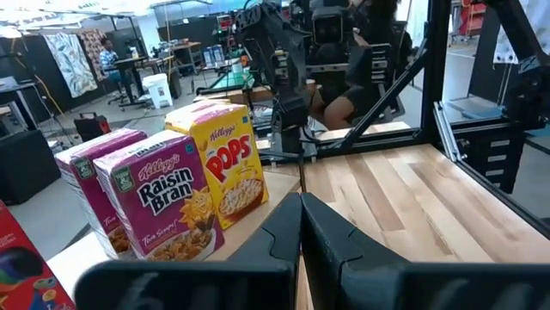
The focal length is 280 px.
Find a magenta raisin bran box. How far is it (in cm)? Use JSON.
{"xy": [151, 175], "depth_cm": 22.0}
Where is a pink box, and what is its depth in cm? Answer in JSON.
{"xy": [75, 158], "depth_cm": 23.7}
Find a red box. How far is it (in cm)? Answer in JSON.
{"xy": [31, 289], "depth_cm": 20.6}
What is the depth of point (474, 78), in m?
3.468
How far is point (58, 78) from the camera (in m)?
3.896
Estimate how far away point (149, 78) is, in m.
4.724
